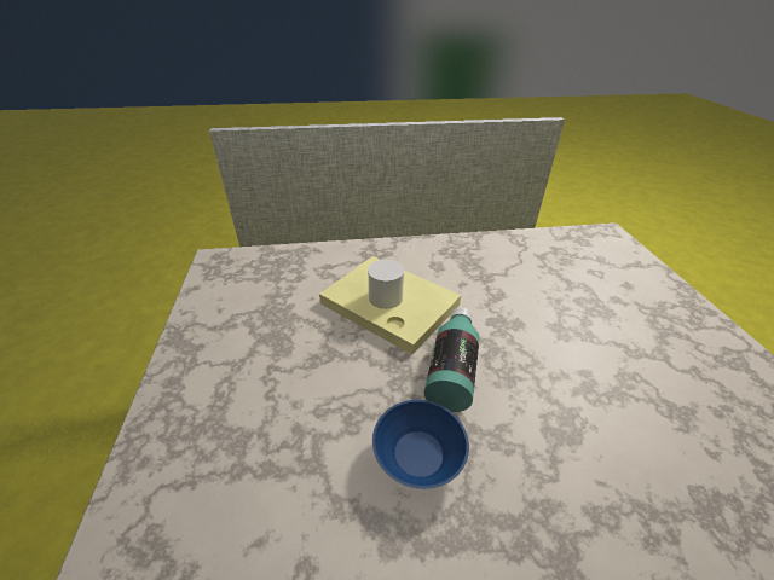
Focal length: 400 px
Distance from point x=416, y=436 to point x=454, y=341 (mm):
119
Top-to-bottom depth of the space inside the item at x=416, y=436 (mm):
26
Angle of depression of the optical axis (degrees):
39
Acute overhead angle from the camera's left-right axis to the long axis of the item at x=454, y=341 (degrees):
75
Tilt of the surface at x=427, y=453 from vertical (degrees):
90
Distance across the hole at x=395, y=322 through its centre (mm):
26
